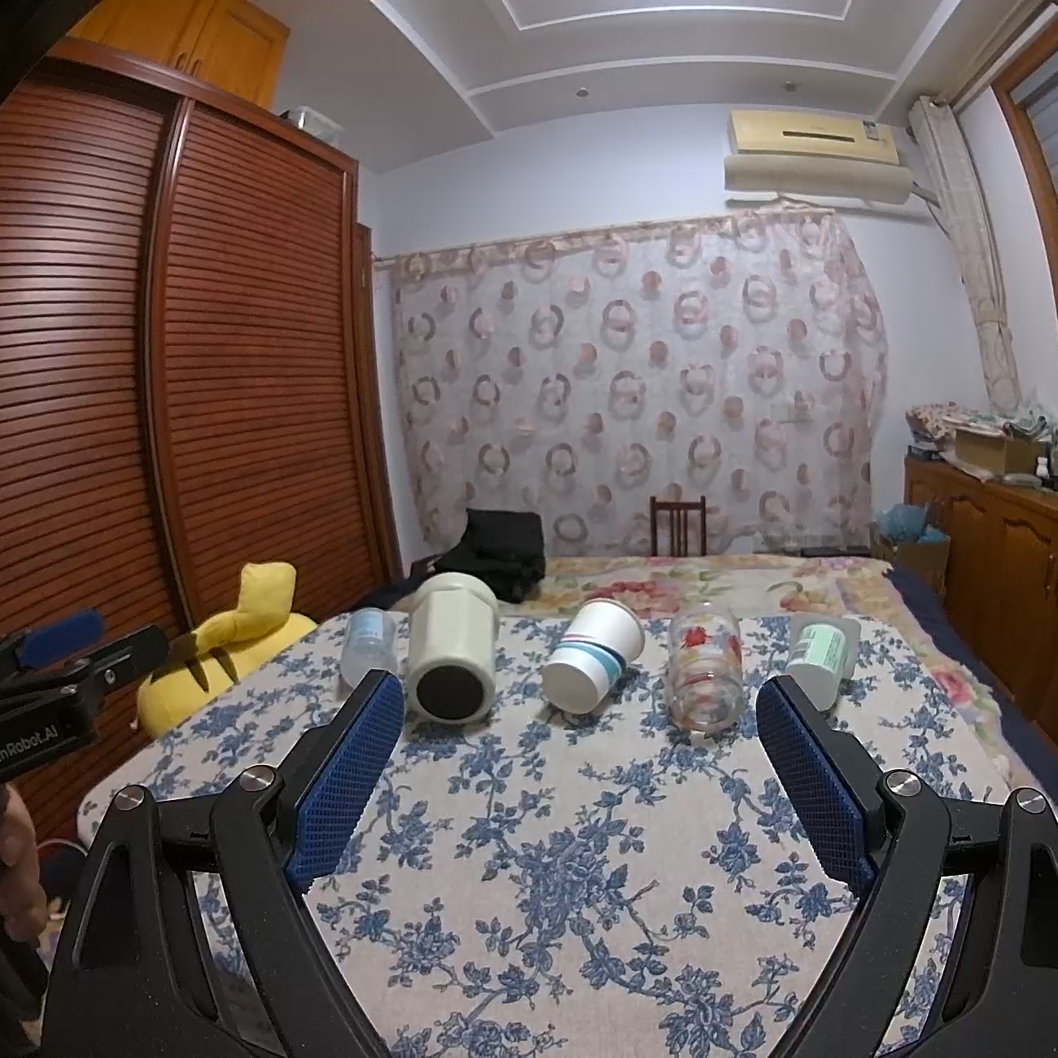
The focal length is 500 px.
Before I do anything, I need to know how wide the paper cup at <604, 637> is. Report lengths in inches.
2.2 inches
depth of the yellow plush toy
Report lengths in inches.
24.8 inches
